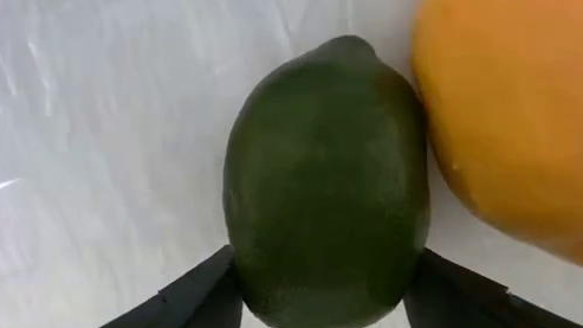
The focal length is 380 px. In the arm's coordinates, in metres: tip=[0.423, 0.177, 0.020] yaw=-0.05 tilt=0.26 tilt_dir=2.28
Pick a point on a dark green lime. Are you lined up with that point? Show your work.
Dark green lime: at (324, 184)
Going straight down, the gripper lands at: (328, 264)
Error right in the picture ≈ 0.002 m
Error up in the picture ≈ 0.026 m
Picture right, in the arm's axes = (cos(yaw), sin(yaw)) = (cos(-0.05), sin(-0.05)) = (0.999, -0.050)
Picture up, in the arm's axes = (-sin(yaw), cos(yaw)) = (0.050, 0.999)
Move = error right × picture right + error up × picture up = 0.002 × (0.999, -0.050) + 0.026 × (0.050, 0.999) = (0.003, 0.026) m
Goal = tip + move = (0.423, 0.177) + (0.003, 0.026) = (0.426, 0.203) m
Distance to move = √(0.003² + 0.026²) = 0.026 m
Lined up (within 0.02 m)? 0.026 ≥ 0.02, so no
